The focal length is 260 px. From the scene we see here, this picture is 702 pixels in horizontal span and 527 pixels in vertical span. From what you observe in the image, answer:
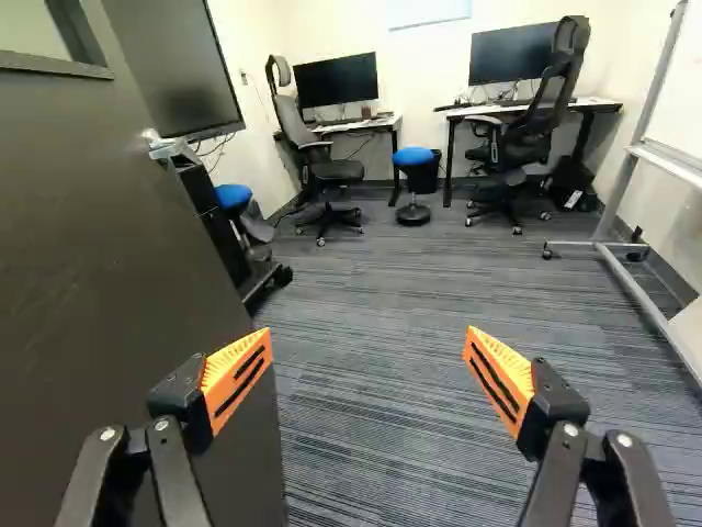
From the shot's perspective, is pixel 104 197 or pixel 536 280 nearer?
pixel 104 197

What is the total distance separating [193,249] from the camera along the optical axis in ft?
2.21

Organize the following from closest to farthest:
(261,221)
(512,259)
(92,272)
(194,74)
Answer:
1. (92,272)
2. (194,74)
3. (512,259)
4. (261,221)

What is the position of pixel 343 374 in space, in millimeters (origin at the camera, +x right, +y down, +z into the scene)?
(-76, 459, 1185)

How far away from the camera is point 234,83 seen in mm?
2096

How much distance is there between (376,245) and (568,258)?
1.29 m

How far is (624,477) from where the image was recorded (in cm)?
8.3

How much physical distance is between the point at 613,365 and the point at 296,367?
1377 mm

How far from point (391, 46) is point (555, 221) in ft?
7.13

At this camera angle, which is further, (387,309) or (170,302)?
(387,309)

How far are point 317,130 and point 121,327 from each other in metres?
2.51

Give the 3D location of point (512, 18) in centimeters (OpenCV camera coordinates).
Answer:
(126.3, -212.0, 210.1)

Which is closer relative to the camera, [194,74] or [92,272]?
[92,272]

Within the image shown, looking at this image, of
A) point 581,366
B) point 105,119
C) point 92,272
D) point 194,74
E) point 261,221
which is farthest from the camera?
point 261,221

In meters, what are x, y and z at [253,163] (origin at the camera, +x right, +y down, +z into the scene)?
(-0.976, -1.016, 2.380)

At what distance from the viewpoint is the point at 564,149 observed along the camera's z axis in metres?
2.40

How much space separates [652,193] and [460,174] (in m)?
1.65

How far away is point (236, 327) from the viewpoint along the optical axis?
868 mm

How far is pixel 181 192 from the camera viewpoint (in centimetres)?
68.9

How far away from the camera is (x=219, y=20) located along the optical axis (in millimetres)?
1908

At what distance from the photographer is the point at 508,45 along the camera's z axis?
6.644 ft

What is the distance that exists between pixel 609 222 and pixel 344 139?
8.348 feet

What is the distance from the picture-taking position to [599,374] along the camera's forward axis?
1.04 meters
